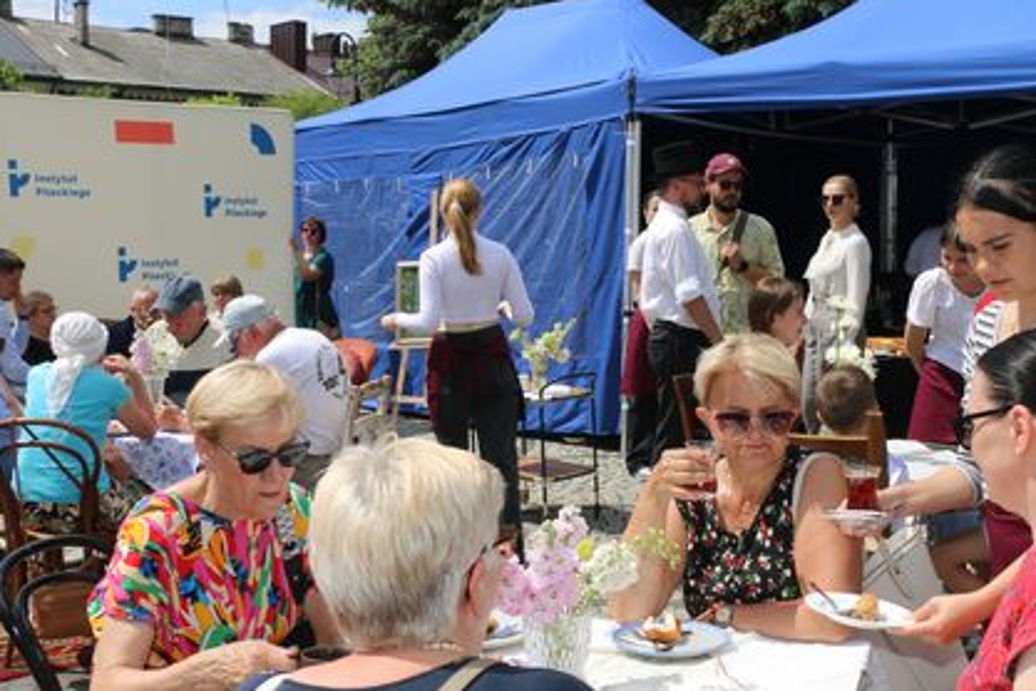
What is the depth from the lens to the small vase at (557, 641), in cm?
196.0
